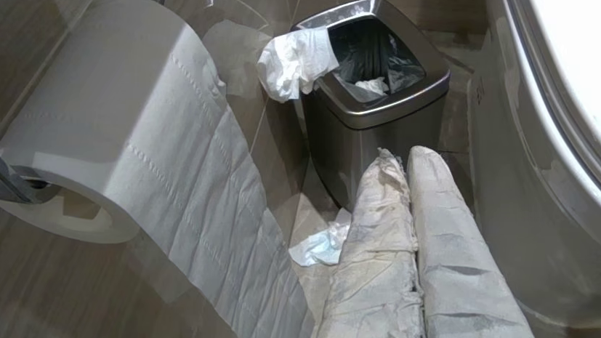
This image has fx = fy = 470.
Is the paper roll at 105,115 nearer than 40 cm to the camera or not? Yes
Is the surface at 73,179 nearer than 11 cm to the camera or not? No
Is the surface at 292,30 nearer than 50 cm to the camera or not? No
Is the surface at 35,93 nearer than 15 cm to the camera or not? No
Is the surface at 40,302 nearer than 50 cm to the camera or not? Yes
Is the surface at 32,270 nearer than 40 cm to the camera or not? Yes
